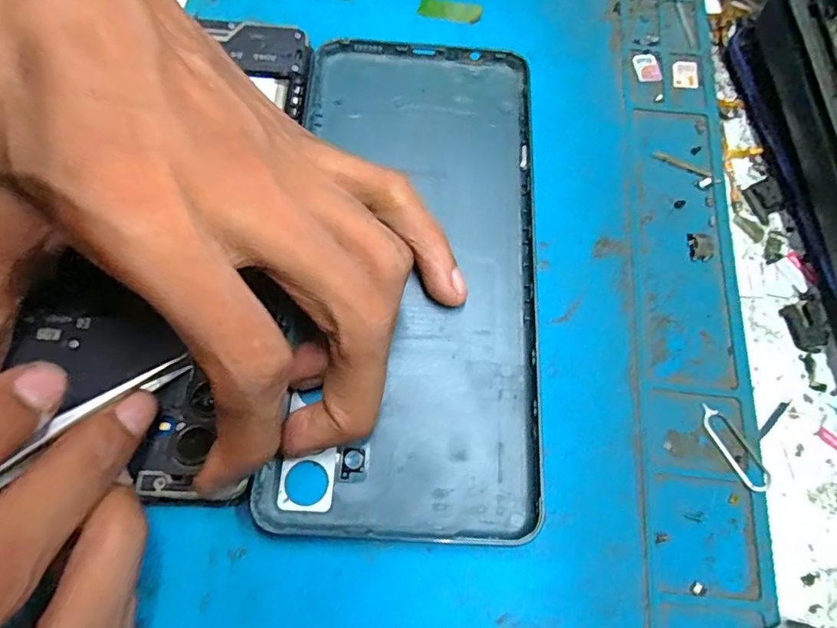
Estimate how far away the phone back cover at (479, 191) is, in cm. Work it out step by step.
Endpoints: (409, 44), (393, 540)
Actual size ≈ 15.4 cm
Size in the image = √((409 − 393)² + (540 − 44)²) = 496 px
Focal length ≈ 530 px
Distance from the camera = focal length × actual size / size in the image = 530 × 15.4 / 496 = 16.5 cm
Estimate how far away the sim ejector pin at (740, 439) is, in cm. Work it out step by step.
Endpoints: (701, 405), (767, 490)
Actual size ≈ 3.0 cm
Size in the image = √((767 − 701)² + (490 − 405)²) = 108 px
Distance from the camera = focal length × actual size / size in the image = 530 × 3.0 / 108 = 14.7 cm
